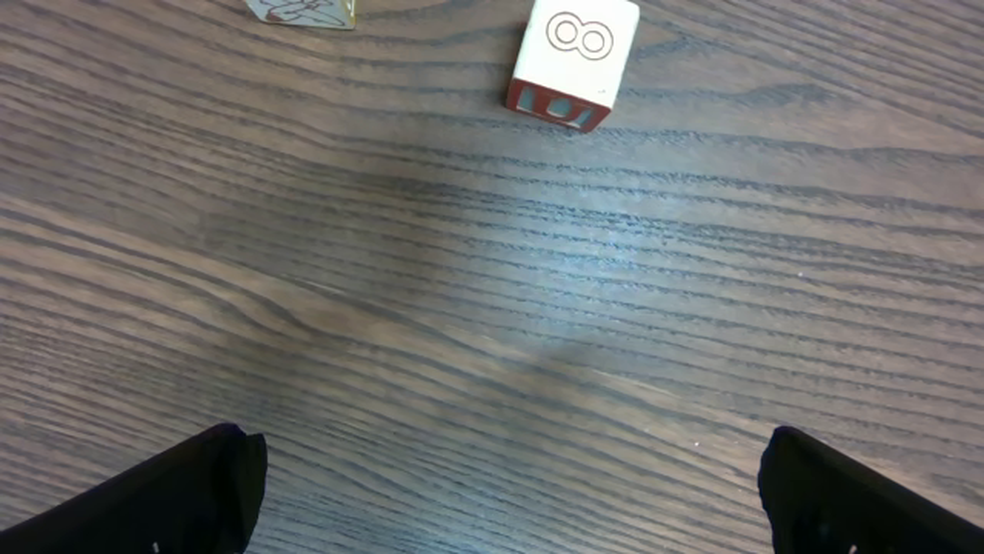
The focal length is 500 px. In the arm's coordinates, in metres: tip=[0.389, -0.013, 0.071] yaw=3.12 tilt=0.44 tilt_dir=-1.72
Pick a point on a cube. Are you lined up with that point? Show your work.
Cube: pixel (578, 36)
Going straight down, the gripper lands at: (477, 373)
Offset right in the image ≈ 0.027 m
Offset up in the image ≈ 0.101 m
Image right, in the arm's axes = (cos(yaw), sin(yaw)) = (cos(3.12), sin(3.12)) = (-1.000, 0.022)
Image up, in the arm's axes = (-sin(yaw), cos(yaw)) = (-0.022, -1.000)
Move = offset right × image right + offset up × image up = 0.027 × (-1.000, 0.022) + 0.101 × (-0.022, -1.000) = (-0.029, -0.100) m
Target = tip + move = (0.389, -0.013) + (-0.029, -0.100) = (0.360, -0.113) m
Length of the move = √((-0.029)² + (-0.100)²) = 0.104 m
Lined up (within 0.02 m)? 0.104 ≥ 0.02, so no
